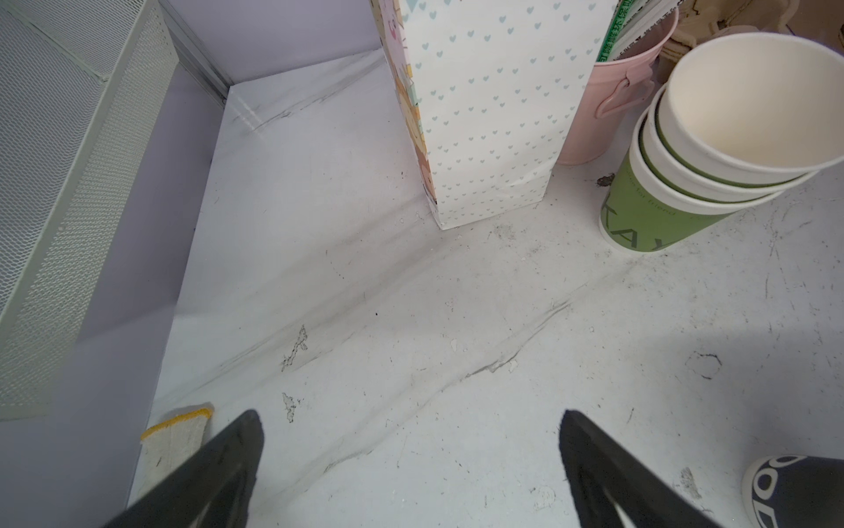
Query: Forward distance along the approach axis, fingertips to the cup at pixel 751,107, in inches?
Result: Roughly 5.5 in
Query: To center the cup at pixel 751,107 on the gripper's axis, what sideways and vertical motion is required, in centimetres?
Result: Right: 21.3 cm, then up: 8.4 cm
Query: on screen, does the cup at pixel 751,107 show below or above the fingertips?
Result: Above
